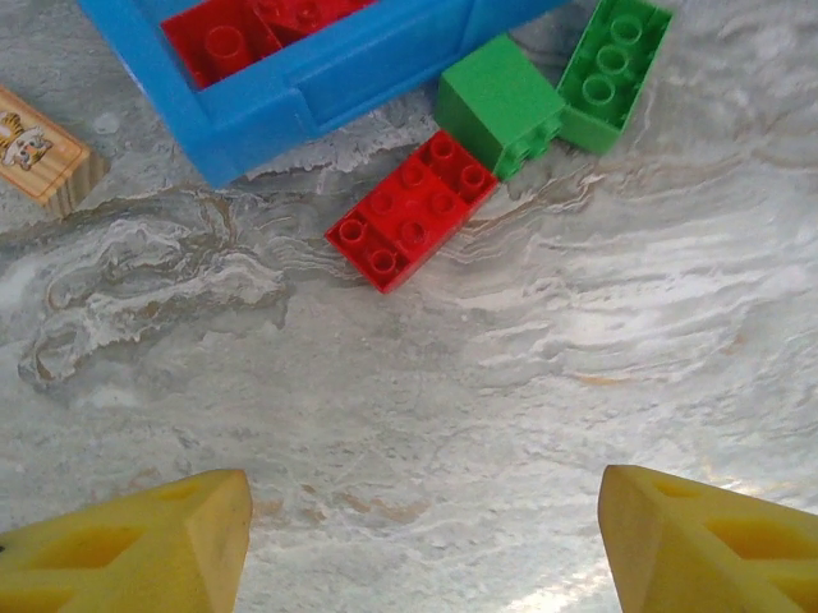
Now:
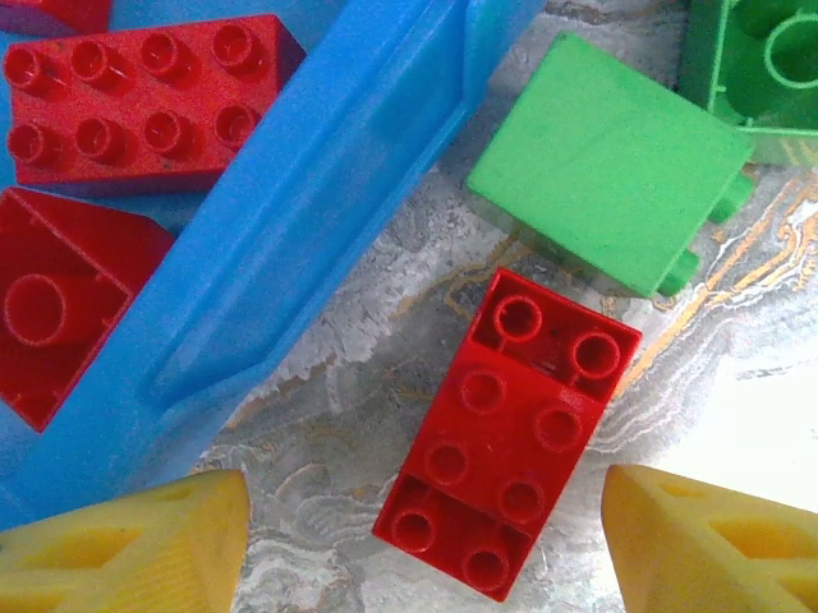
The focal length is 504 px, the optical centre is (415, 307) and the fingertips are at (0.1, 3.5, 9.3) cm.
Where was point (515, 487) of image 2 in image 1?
[414, 225]
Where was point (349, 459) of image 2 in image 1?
[314, 221]
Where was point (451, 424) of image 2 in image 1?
[391, 189]
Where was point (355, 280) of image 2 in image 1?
[359, 129]
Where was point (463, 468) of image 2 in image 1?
[390, 208]
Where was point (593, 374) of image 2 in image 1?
[469, 184]
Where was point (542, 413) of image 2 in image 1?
[438, 194]
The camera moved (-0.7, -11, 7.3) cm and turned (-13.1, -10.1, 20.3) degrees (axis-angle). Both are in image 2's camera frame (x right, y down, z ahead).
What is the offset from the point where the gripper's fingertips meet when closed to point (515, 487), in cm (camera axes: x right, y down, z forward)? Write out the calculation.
In image 1: (414, 225)
Lens distortion: small
With the camera's turn undone = (414, 225) rotated by (13.1, 10.1, -20.3) degrees = (453, 90)
Parallax in y = 90 - 487 = -397 px
Pixels from centre = 90 - 307 = -217 px
Depth = (focal length * move down - pixels from centre * move ahead) / parallax = (504 * (-11) - (-217) * 7.3) / (-397) = (-5544 - (-1584.1)) / (-397) = -3959.9 / (-397) = 10.0 cm
Right of the camera = (x - centre x) * depth / focal length = (515 - 415) * 10.0 / 504 = 2.0 cm
Down from the camera = (y - centre y) * depth / focal length = (487 - 307) * 10.0 / 504 = 3.6 cm
Offset = (right, down, depth) - fingertips = (2.0, 3.6, 10.0) - (0.1, 3.5, 9.3) = (1.9, 0.1, 0.7) cm
Is that point where the fingertips would close? maybe
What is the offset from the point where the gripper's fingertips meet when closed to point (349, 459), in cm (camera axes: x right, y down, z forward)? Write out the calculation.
In image 1: (314, 221)
Lens distortion: small
With the camera's turn undone = (314, 221) rotated by (13.1, 10.1, -20.3) degrees = (354, 129)
Parallax in y = 129 - 459 = -330 px
Pixels from centre = 129 - 307 = -178 px
Depth = (focal length * move down - pixels from centre * move ahead) / parallax = (504 * (-11) - (-178) * 7.3) / (-330) = (-5544 - (-1299.4)) / (-330) = -4244.6 / (-330) = 12.9 cm
Right of the camera = (x - centre x) * depth / focal length = (349 - 415) * 12.9 / 504 = -1.7 cm
Down from the camera = (y - centre y) * depth / focal length = (459 - 307) * 12.9 / 504 = 3.9 cm
Offset = (right, down, depth) - fingertips = (-1.7, 3.9, 12.9) - (0.1, 3.5, 9.3) = (-1.8, 0.4, 3.6) cm
Is that point where the fingertips would close? no
